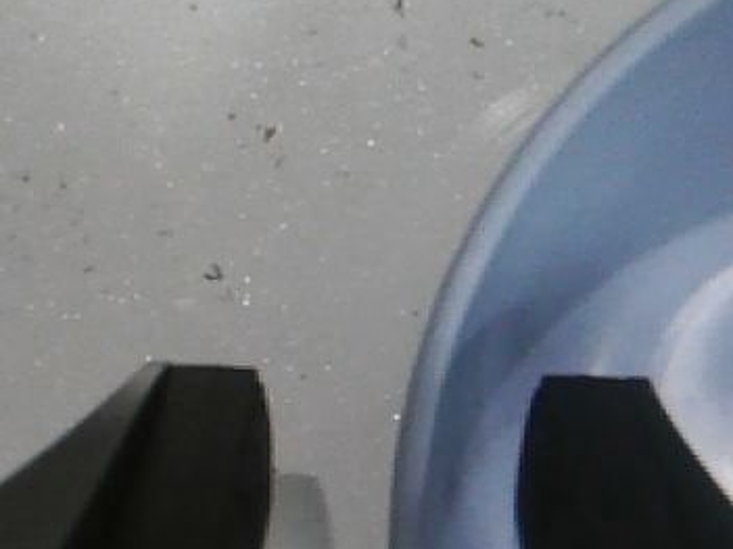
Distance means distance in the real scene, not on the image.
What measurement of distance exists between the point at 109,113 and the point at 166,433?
0.069 metres

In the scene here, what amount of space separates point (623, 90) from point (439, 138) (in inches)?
2.04

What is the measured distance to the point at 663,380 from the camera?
0.515 feet

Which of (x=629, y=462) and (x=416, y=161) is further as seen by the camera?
(x=416, y=161)

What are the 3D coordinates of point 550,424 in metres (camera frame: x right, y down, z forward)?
(0.019, 0.015, 0.106)

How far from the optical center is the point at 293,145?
0.512 ft

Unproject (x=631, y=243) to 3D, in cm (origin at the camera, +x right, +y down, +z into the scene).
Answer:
(3.8, -0.5, 14.6)

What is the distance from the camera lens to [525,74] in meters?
0.156

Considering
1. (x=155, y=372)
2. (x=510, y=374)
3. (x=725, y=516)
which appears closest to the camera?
(x=725, y=516)

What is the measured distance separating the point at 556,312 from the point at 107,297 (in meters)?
0.067

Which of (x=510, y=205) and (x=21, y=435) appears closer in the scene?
(x=510, y=205)

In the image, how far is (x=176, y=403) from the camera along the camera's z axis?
0.107m

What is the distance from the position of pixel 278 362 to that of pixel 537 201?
6.0 centimetres

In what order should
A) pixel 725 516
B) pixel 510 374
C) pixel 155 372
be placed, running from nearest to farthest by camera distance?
pixel 725 516 → pixel 155 372 → pixel 510 374

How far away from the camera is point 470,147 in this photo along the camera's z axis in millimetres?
156

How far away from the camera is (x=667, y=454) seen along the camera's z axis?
99mm

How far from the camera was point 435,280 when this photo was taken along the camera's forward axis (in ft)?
0.517

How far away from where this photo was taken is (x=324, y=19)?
0.155 m

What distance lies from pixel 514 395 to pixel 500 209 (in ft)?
0.157

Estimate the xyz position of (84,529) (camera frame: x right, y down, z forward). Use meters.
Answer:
(-0.022, 0.020, 0.084)

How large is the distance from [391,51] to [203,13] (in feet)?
0.096

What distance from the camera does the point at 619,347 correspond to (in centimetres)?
15.5
